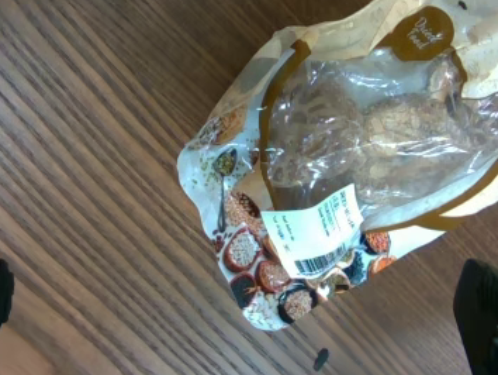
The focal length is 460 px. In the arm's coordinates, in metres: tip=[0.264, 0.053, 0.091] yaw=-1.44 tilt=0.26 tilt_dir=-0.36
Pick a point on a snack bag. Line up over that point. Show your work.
Snack bag: pixel (407, 107)
Spot straight below the gripper: (203, 172)
Gap right in the picture ≈ 0.076 m
Gap up in the picture ≈ 0.022 m
Picture right, in the arm's axes = (cos(yaw), sin(yaw)) = (cos(-1.44), sin(-1.44)) = (0.130, -0.991)
Picture up, in the arm's axes = (-sin(yaw), cos(yaw)) = (0.991, 0.130)
Move = gap right · picture right + gap up · picture up = 0.076 · (0.130, -0.991) + 0.022 · (0.991, 0.130) = (0.032, -0.072) m
Target = tip + move = (0.264, 0.053) + (0.032, -0.072) = (0.296, -0.019) m
Distance to move = √(0.032² + (-0.072)²) = 0.079 m
Already lined up (within 0.02 m)? 0.079 ≥ 0.02, so no
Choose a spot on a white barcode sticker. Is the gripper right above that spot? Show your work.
White barcode sticker: pixel (310, 233)
Spot straight below the gripper: (203, 172)
Gap right in the picture ≈ 0.042 m
Gap up in the picture ≈ -0.030 m
Picture right, in the arm's axes = (cos(yaw), sin(yaw)) = (cos(-1.44), sin(-1.44)) = (0.130, -0.991)
Picture up, in the arm's axes = (-sin(yaw), cos(yaw)) = (0.991, 0.130)
Move = gap right · picture right + gap up · picture up = 0.042 · (0.130, -0.991) + (-0.030) · (0.991, 0.130) = (-0.024, -0.046) m
Target = tip + move = (0.264, 0.053) + (-0.024, -0.046) = (0.240, 0.007) m
Distance to move = √((-0.024)² + (-0.046)²) = 0.052 m
Lined up (within 0.02 m)? 0.052 ≥ 0.02, so no
